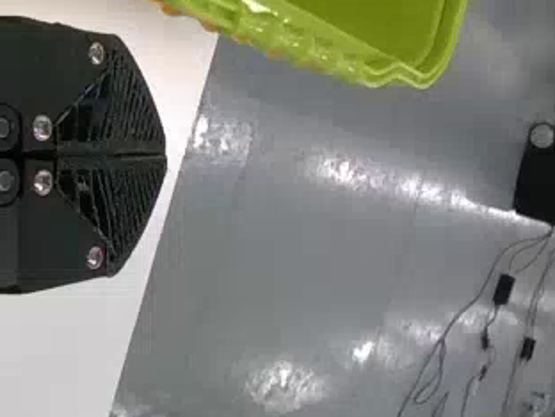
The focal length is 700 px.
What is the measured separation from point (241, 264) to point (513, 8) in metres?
2.136

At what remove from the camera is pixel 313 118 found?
2047mm

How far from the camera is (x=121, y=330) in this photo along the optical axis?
539 millimetres

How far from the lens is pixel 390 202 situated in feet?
8.718

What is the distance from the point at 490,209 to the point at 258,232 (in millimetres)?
2231

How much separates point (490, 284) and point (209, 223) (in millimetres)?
2915

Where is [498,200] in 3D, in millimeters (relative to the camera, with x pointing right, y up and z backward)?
(1274, 42, -3922)

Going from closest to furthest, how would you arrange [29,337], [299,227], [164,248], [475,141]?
[29,337] < [164,248] < [299,227] < [475,141]

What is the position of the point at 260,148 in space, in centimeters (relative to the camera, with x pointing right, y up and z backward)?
(-4.0, 15.8, -186.9)

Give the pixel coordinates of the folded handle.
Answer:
(253,24)

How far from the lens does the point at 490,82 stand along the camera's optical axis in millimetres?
3267

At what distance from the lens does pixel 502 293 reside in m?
4.514

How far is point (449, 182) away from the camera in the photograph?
3.146 metres

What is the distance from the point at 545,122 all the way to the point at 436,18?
4.150 metres

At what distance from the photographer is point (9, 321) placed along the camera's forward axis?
1.499ft

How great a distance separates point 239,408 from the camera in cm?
215.2

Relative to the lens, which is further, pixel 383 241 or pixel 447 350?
pixel 447 350

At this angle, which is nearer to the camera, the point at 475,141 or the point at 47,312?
the point at 47,312
